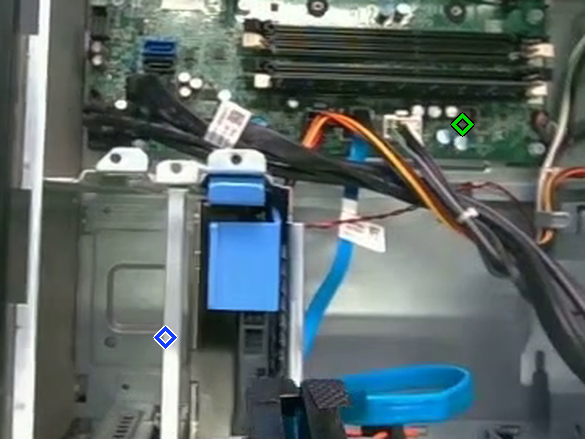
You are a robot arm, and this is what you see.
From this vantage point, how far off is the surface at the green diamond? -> 33.7 centimetres
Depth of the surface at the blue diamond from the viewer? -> 19.5 centimetres
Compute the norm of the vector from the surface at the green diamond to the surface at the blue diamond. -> 20.9 centimetres
